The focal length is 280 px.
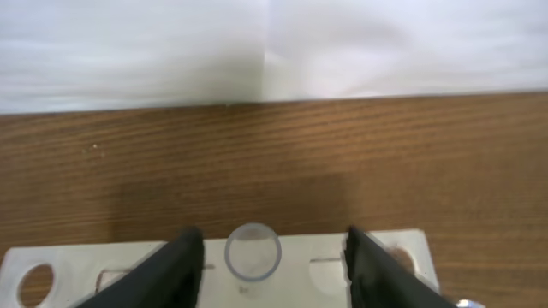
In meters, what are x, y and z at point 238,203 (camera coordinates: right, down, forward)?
(-0.029, 0.037, 0.224)

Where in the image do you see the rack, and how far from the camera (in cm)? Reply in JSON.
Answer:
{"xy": [77, 265], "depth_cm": 11.5}

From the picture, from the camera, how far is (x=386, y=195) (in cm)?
23.5

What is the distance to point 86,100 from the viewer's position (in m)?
0.25

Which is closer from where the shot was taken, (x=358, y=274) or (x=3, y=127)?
(x=358, y=274)

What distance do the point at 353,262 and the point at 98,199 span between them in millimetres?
212

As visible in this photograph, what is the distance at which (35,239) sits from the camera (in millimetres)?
205

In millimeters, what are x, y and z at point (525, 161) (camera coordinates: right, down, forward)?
(232, 4, 256)

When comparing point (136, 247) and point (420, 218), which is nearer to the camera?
point (136, 247)

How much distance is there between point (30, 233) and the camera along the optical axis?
0.21 meters

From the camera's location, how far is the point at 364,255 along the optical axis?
77mm

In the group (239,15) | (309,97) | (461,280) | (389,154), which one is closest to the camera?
(239,15)

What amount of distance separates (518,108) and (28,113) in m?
0.48

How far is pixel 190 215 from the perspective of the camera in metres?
0.22

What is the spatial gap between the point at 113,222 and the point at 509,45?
1.165ft

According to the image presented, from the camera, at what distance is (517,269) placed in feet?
0.70

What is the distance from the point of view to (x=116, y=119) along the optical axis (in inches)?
10.00

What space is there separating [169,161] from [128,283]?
181 mm
